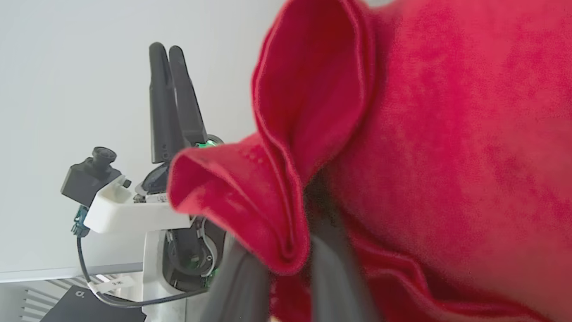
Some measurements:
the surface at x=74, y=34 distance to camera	64.2 centimetres
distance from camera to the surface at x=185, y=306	27.9 centimetres
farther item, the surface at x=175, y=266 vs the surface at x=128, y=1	the surface at x=128, y=1
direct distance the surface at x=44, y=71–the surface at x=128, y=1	21.4 centimetres
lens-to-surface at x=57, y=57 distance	65.1 centimetres
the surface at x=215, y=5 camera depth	65.2 centimetres
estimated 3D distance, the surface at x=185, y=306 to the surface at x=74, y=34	59.7 centimetres
